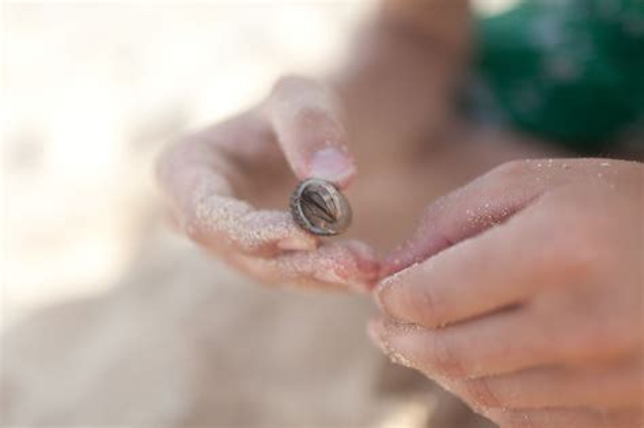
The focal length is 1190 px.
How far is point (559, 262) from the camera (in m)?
0.227
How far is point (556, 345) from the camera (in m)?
0.228
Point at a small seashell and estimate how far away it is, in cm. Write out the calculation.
Location: (319, 207)
Edges: (295, 188), (347, 227)
Apparent span = √((347 - 295)² + (227 - 188)²) = 65 px
Actual span ≈ 1.5 cm
Distance from the camera = focal length × actual span / apparent span = 1190 × 1.5 / 65 = 27.5 cm
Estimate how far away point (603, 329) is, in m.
0.224
